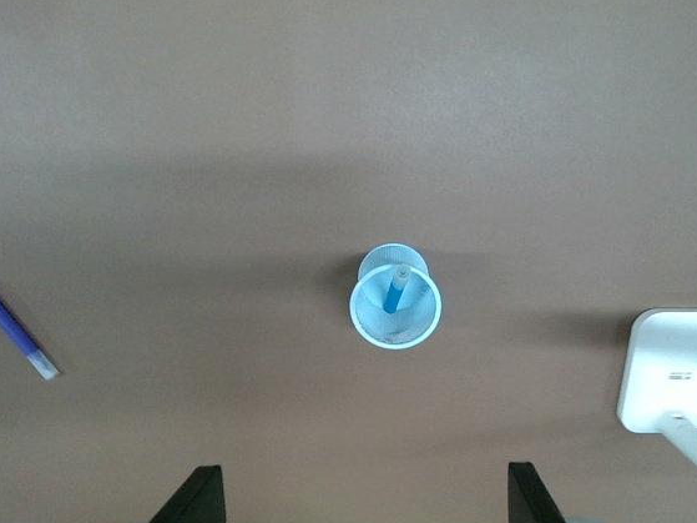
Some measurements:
claw tip to the blue cup at <413, 322> distance (cm) ... 36
